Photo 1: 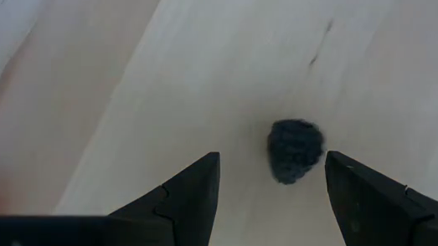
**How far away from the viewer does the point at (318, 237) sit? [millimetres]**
116

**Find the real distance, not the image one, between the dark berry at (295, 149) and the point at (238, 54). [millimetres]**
48

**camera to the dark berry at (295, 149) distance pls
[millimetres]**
104

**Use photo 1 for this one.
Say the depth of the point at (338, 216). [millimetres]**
78

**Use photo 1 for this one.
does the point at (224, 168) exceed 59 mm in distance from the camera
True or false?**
True

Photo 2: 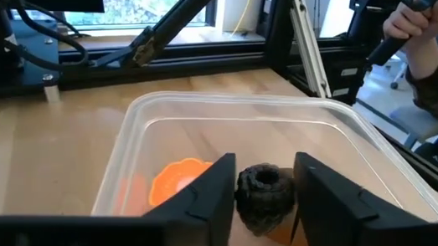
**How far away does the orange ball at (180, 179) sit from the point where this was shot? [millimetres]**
187

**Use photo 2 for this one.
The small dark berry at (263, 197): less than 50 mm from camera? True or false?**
False

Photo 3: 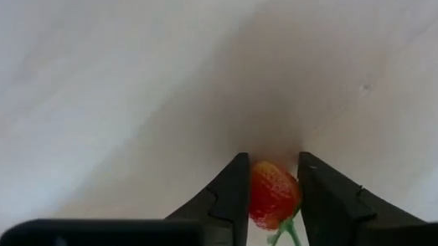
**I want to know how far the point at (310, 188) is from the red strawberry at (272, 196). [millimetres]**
20

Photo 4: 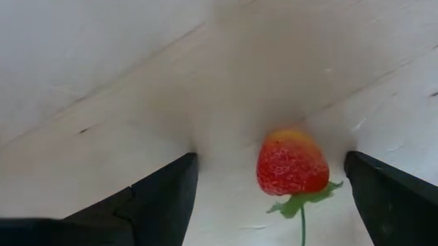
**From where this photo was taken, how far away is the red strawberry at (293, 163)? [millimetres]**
87

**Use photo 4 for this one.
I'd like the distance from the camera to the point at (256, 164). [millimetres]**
103

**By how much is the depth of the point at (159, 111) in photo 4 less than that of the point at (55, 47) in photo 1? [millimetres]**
25

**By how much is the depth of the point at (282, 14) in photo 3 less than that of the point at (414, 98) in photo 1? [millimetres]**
22

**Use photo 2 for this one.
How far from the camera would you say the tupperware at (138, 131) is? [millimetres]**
167

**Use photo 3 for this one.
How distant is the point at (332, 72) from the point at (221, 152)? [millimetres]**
51

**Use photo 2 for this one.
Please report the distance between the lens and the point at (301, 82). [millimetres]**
387

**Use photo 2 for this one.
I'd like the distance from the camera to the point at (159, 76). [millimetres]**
353

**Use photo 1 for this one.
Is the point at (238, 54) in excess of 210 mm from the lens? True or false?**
False

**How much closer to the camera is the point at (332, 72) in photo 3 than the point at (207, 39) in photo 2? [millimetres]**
341

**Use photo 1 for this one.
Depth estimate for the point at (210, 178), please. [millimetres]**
87

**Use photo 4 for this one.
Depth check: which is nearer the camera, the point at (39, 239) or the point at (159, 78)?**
point at (39, 239)

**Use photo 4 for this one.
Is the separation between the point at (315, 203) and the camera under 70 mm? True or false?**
False

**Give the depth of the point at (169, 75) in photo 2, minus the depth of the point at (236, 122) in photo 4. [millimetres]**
263

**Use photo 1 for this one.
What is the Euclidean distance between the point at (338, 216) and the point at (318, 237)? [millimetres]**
45

